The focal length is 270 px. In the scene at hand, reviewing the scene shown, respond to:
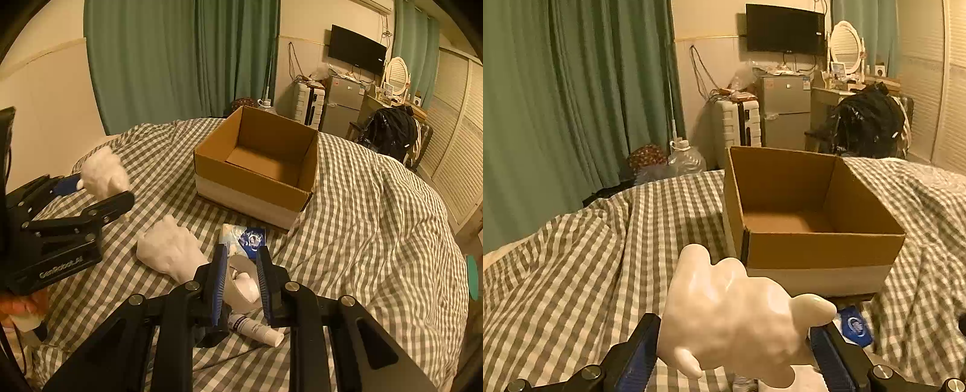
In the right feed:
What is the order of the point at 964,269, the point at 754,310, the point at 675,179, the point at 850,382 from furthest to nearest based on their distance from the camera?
the point at 675,179 → the point at 964,269 → the point at 754,310 → the point at 850,382

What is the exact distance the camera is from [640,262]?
35.4cm

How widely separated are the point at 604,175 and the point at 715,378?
2237mm

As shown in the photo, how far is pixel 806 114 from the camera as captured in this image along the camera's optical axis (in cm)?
202.3

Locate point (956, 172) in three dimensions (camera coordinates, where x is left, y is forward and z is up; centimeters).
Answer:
(-216.1, 190.9, 35.6)

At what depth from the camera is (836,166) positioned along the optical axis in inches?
17.16

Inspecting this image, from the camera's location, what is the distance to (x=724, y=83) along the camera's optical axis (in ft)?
6.95

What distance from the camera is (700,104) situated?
2154mm

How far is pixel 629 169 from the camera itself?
2.23 metres

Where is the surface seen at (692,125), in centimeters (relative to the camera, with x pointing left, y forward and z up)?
(26.8, 221.9, 58.7)

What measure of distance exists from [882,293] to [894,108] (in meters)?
1.37

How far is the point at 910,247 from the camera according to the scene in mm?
370

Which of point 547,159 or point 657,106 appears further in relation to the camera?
point 657,106

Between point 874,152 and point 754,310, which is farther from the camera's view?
point 874,152

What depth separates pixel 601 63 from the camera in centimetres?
184.7

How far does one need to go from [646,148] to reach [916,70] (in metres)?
2.74

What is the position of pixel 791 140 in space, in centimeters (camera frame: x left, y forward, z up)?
(-50.7, 206.6, 44.7)

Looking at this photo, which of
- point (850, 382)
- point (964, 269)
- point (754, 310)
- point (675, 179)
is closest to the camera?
point (850, 382)

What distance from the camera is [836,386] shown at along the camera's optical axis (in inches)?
2.63

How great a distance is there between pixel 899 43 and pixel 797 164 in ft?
9.93

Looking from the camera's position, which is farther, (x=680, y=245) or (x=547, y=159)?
(x=547, y=159)

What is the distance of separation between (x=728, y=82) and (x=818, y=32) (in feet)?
3.14

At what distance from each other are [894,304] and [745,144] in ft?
5.69
